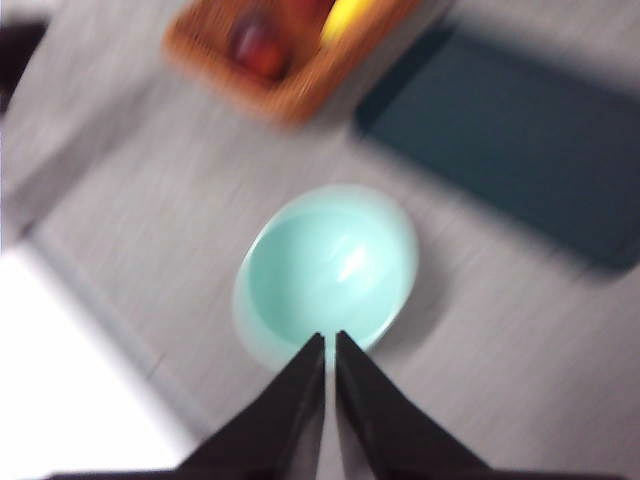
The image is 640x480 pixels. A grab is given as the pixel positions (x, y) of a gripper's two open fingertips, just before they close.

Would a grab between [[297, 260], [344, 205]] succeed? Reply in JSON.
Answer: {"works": false, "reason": "slips"}

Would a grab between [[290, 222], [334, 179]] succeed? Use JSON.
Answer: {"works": false, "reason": "finger_hits_object"}

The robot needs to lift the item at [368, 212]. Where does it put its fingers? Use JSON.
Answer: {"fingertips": [[232, 275], [321, 297]]}

